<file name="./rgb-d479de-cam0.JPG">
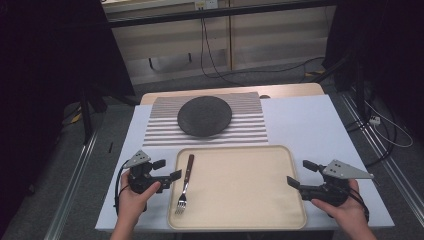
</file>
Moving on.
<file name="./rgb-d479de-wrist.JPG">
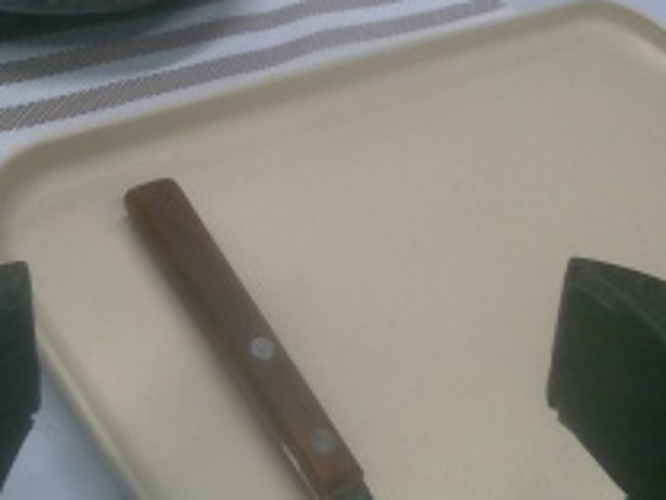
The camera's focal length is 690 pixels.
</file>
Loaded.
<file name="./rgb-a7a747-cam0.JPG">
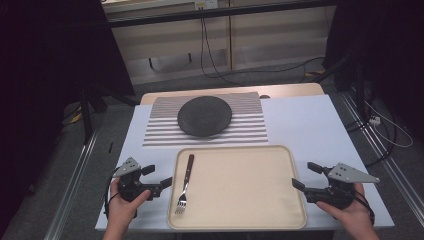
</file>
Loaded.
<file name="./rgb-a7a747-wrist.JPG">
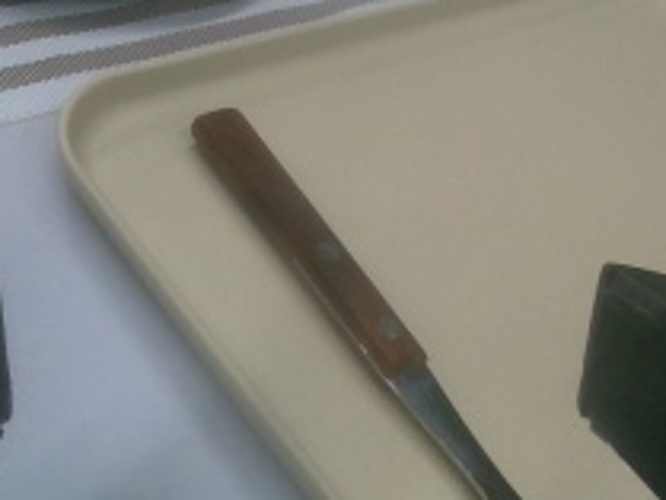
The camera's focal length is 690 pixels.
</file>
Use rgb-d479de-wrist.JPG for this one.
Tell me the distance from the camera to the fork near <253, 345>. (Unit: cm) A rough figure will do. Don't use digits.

seventeen centimetres

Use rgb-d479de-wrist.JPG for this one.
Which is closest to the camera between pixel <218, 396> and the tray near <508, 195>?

pixel <218, 396>

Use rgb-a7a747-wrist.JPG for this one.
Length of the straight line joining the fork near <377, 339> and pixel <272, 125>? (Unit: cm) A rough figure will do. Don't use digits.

nine centimetres

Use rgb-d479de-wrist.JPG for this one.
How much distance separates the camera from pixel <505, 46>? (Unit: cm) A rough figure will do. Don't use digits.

thirty-five centimetres

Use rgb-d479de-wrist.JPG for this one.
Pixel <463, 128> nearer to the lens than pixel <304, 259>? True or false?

false

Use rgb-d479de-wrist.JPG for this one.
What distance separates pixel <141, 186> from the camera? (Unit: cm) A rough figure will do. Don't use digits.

nineteen centimetres

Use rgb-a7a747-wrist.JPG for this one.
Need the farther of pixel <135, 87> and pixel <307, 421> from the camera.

pixel <135, 87>

